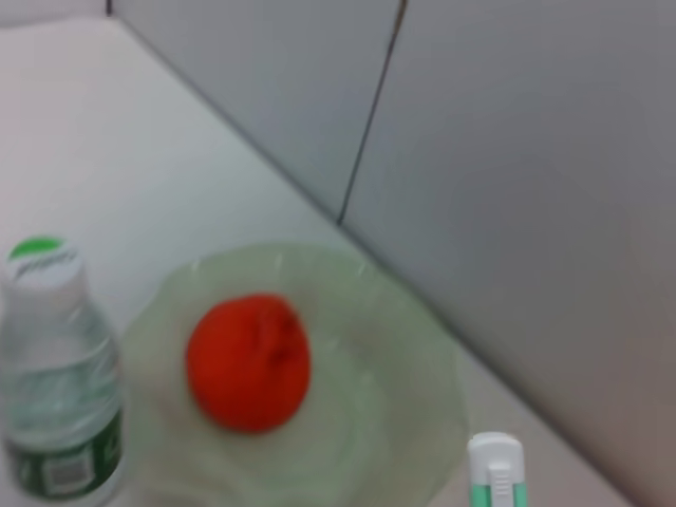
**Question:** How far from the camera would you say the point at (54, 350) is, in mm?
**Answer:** Around 275 mm

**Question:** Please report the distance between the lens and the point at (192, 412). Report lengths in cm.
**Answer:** Around 42 cm

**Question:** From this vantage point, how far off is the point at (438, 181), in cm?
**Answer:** Around 48 cm

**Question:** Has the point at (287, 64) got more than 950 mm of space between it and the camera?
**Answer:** No

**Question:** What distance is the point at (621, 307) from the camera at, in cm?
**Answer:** Around 41 cm

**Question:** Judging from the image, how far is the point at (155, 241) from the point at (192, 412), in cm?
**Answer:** Around 16 cm

